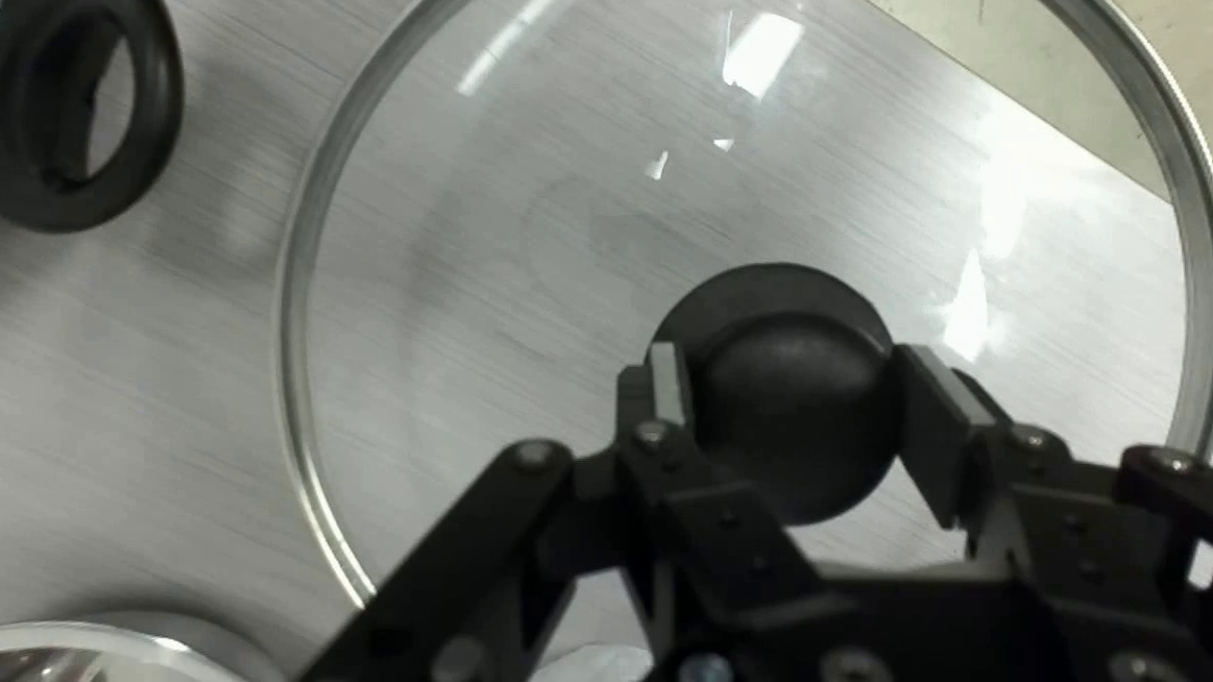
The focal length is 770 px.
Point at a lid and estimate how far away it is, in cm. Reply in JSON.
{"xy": [641, 115], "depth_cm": 31.8}
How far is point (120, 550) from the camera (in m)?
0.34
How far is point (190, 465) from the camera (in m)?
0.33
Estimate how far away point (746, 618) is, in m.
0.08
